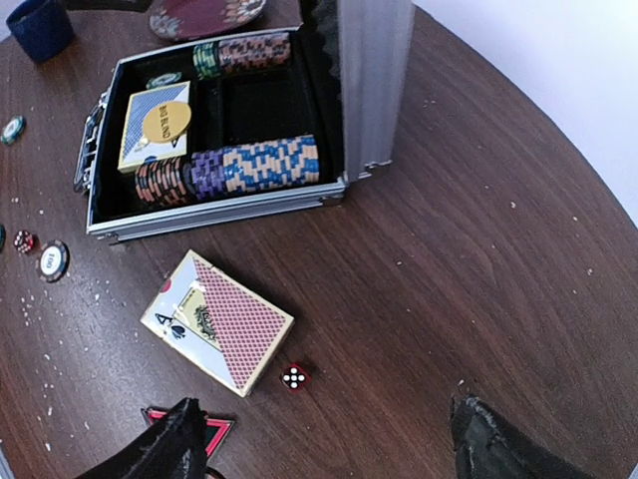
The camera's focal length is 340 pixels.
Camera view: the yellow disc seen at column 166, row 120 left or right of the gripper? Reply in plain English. The lateral correction needed for the yellow disc seen at column 166, row 120 is to the left.
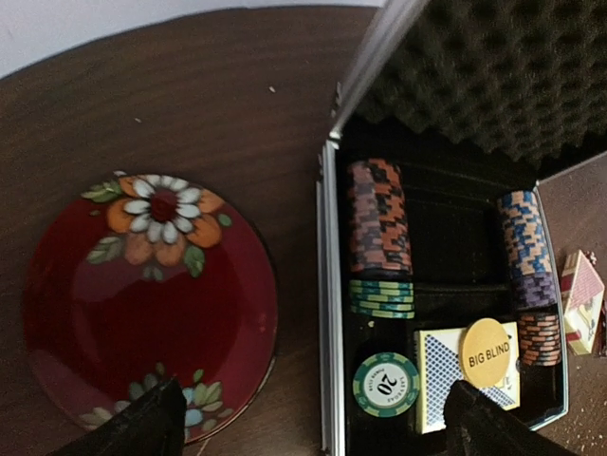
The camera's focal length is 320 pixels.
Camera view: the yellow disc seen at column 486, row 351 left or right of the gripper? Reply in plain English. The lateral correction needed for the yellow disc seen at column 486, row 351 is to the right.
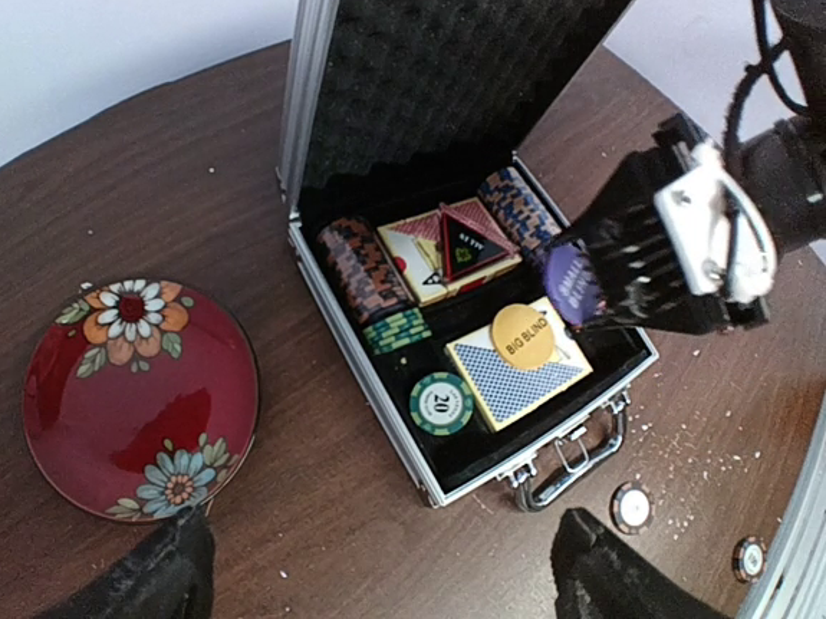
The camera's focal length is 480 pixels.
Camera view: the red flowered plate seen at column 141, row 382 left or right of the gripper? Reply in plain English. The lateral correction needed for the red flowered plate seen at column 141, row 382 is to the left.
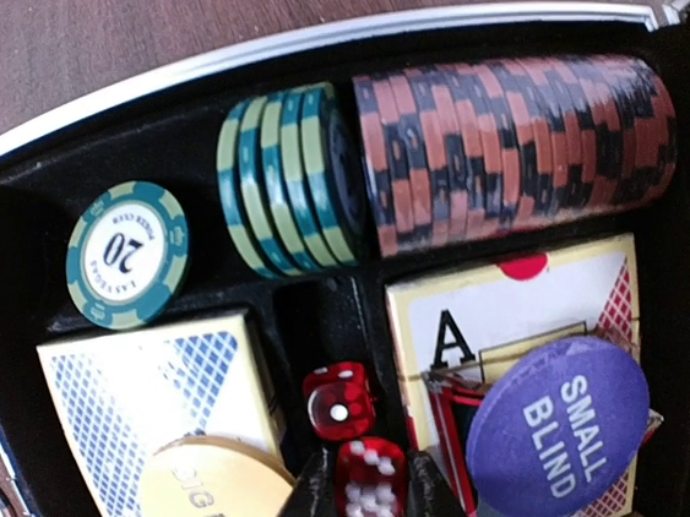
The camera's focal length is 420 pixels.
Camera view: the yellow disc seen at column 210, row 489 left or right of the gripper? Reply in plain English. The lateral correction needed for the yellow disc seen at column 210, row 489 is to the left.
